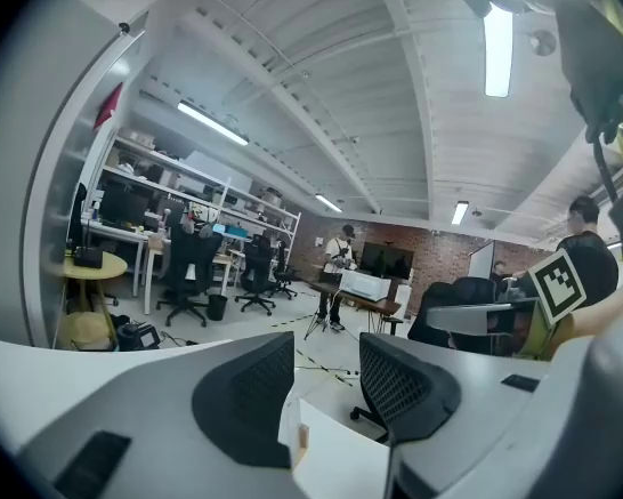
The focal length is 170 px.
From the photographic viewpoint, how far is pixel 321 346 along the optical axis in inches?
78.17

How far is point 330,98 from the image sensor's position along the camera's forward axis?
5.518 ft

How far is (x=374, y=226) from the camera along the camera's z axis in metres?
4.880

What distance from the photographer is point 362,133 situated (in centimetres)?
211.8

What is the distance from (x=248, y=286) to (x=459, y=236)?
486.7 centimetres

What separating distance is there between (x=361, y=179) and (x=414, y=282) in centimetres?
292.9

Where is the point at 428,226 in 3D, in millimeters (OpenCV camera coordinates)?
(3110, -611, 3978)

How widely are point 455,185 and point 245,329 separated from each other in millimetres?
4030

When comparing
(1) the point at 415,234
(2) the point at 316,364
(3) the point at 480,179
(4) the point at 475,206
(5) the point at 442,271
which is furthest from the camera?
(1) the point at 415,234

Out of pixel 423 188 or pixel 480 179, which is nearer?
pixel 480 179

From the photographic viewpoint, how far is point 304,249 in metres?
6.170

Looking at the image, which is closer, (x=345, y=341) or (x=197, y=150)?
(x=345, y=341)

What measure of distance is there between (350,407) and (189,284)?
182.8cm

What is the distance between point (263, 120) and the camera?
242.0 cm

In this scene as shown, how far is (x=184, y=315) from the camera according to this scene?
68.67 inches

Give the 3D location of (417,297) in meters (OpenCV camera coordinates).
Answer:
(2.685, 1.258, 3.872)

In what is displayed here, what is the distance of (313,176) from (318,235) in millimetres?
2287

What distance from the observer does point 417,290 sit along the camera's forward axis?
3906 mm

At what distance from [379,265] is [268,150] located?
145.48 inches

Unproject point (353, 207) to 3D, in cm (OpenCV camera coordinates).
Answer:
(128.4, -132.3, 517.3)

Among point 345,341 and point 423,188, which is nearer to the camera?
point 345,341

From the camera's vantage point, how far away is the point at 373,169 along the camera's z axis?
2.952 metres

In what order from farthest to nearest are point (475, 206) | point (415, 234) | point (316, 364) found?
1. point (415, 234)
2. point (475, 206)
3. point (316, 364)
